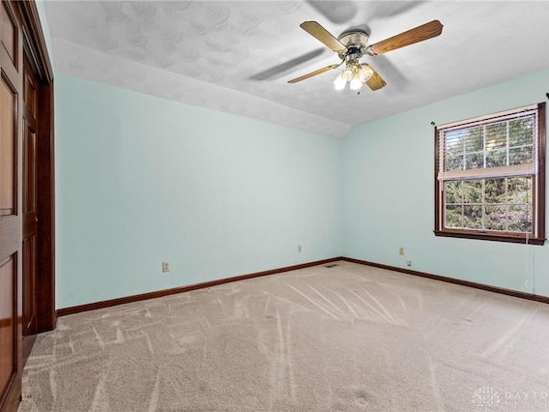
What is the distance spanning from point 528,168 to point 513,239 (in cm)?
84

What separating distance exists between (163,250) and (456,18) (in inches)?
141

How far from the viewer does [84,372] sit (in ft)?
5.99

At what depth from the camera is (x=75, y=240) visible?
2.78 m

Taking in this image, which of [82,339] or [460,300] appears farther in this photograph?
[460,300]

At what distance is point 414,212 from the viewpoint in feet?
14.3

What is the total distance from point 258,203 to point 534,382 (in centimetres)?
328

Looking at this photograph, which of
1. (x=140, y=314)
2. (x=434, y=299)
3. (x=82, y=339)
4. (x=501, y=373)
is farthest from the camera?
(x=434, y=299)

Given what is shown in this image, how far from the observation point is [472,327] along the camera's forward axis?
2.53 m

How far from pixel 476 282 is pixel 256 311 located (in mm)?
2915

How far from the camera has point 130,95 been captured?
10.1ft

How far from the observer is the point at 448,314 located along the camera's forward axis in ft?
9.22

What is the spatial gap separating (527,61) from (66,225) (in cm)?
496

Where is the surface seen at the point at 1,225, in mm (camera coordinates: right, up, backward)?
(-1093, -79, -1102)

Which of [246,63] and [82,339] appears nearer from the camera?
[82,339]

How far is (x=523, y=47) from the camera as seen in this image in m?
2.68

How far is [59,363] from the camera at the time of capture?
6.32 ft

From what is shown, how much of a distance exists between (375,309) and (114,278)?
2789mm

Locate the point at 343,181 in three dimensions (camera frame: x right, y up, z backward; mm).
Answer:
(1331, 478, -5451)

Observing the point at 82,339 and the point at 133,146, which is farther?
the point at 133,146

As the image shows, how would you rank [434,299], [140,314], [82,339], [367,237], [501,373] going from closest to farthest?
[501,373]
[82,339]
[140,314]
[434,299]
[367,237]

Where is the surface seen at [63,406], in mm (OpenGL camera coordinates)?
(-1173, -1112, -1535)

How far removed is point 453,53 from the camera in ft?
8.99
